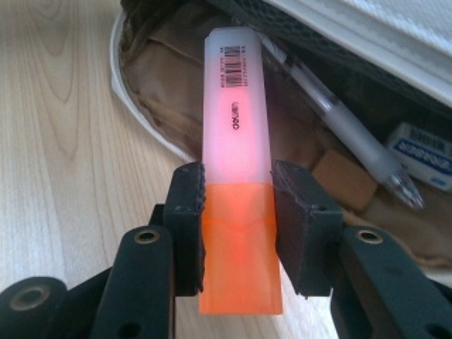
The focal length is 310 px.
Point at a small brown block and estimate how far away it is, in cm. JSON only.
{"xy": [342, 181], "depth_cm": 13.4}
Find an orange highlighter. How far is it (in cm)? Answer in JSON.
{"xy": [236, 141], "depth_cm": 9.7}
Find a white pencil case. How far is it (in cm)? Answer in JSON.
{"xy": [406, 43], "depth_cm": 8.9}
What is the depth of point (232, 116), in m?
0.10
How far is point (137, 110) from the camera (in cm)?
15.4
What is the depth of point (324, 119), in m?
0.15
